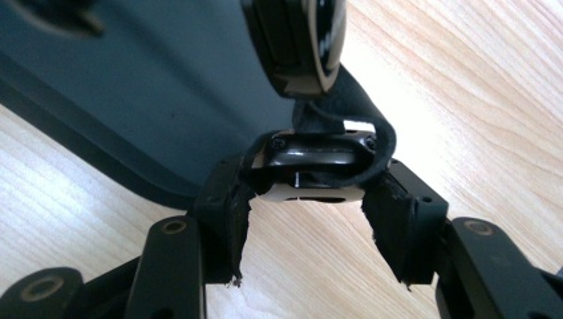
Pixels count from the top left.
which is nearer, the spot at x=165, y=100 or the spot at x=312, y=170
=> spot at x=312, y=170
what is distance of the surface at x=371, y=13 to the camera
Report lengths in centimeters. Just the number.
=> 20.7
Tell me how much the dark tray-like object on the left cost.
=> Can't tell its price from the photo.
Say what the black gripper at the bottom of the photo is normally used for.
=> It is normally used for grasping and holding objects.
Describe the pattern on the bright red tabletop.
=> The tabletop isn't red; it is pale with a light wood-grain pattern.
